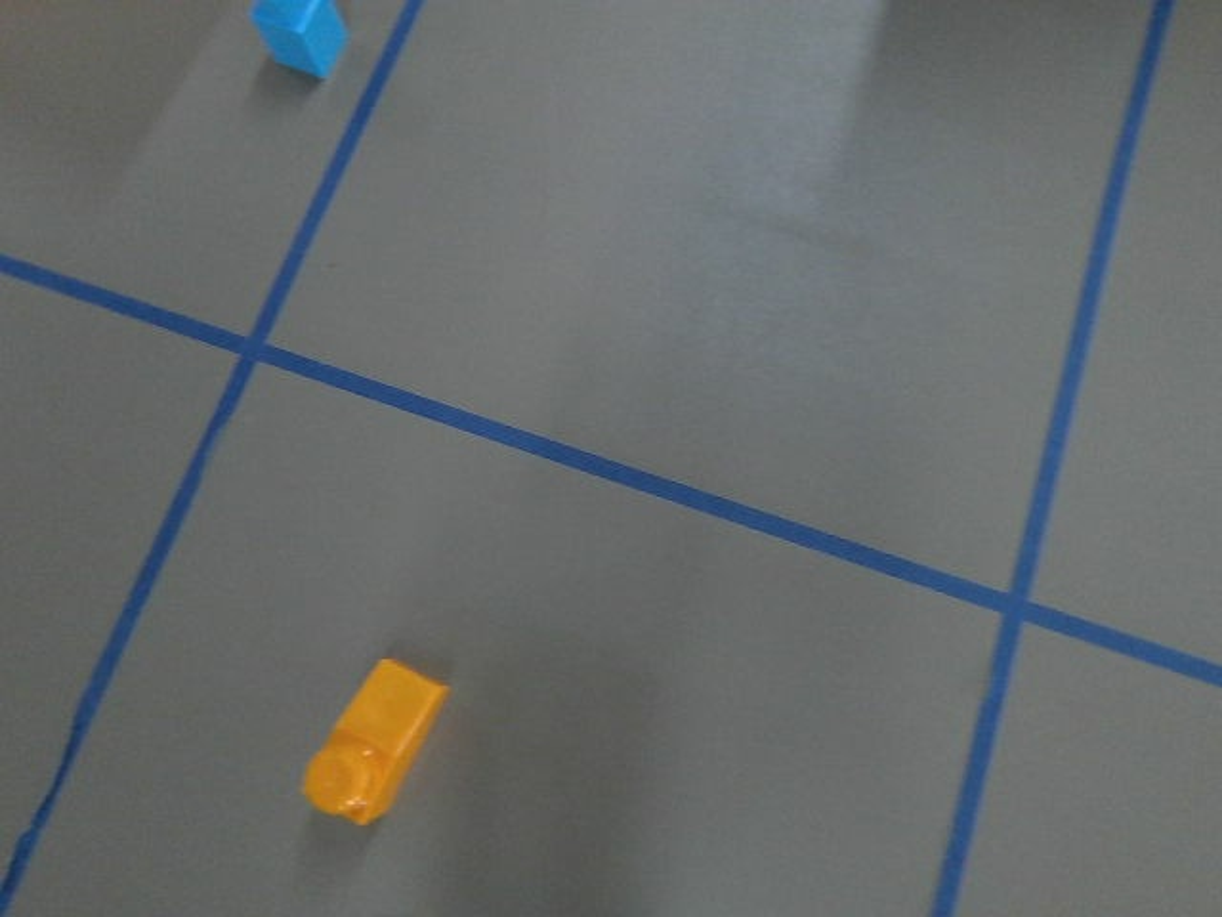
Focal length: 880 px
Q1. How far away from the viewer does the orange block sit (cm)? A rough figure will do.
A1. 36 cm

Q2. How far does the orange block extend at its longest (cm)? A rough figure will do.
A2. 7 cm

Q3. From this photo, how wide is the orange block (cm)? A rough figure will do.
A3. 4 cm

